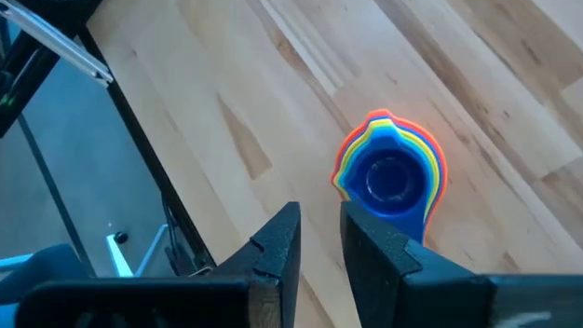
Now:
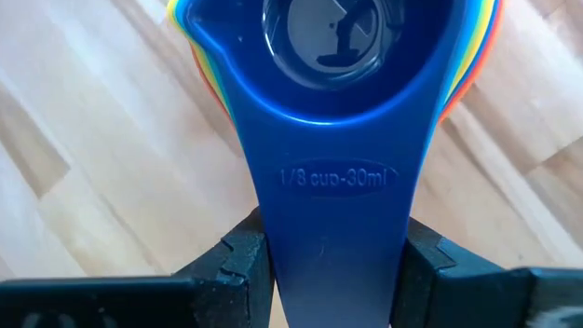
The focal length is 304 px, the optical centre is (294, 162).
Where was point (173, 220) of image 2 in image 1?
[326, 196]
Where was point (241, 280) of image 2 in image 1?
on the gripper
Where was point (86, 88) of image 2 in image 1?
[287, 124]
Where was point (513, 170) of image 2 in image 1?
[523, 181]
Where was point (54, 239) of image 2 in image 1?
[257, 202]
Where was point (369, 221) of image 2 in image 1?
moved
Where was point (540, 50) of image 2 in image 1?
[538, 119]
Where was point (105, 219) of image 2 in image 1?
[287, 193]
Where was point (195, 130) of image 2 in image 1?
hidden
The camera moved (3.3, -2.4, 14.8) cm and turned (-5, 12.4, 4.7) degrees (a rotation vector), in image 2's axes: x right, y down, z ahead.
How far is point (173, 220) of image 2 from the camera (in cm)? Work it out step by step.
Match in image 1: (326, 196)
Lens distortion: small
Corrected for the turn = (326, 196) rotated by (5, -12.4, -4.7) degrees = (262, 169)
Disparity in x = 262 - 173 = 89 px
Pixels from centre = 262 - 294 = -32 px
Depth = (focal length · move right - pixels from centre · move ahead) / disparity = (304 · 3.3 - (-32) · 14.8) / 89 = (1003.2 - (-473.6)) / 89 = 1476.8 / 89 = 16.6 cm
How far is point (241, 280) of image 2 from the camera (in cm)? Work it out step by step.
Match in image 1: it moves with the camera, so can't triangulate
Estimated depth ≈ 5.8 cm
